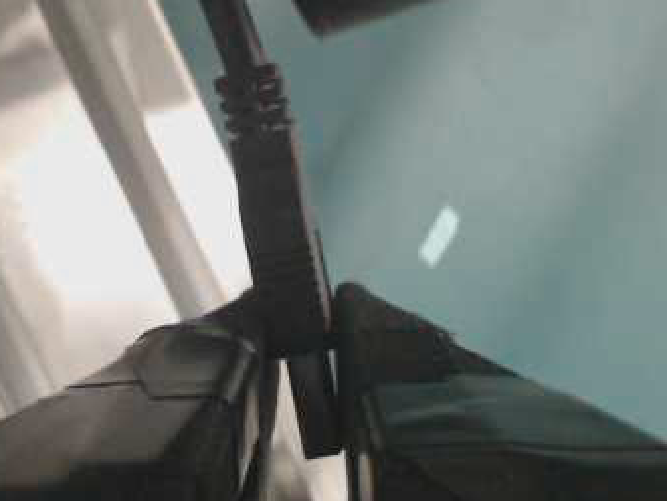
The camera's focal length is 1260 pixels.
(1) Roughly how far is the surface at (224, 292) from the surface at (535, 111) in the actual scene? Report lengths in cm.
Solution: 10.0 cm
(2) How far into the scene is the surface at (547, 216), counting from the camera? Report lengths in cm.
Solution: 26.3 cm
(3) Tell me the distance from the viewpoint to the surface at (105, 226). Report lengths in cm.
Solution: 18.2 cm
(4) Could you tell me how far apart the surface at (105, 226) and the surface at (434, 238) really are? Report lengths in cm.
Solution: 8.4 cm
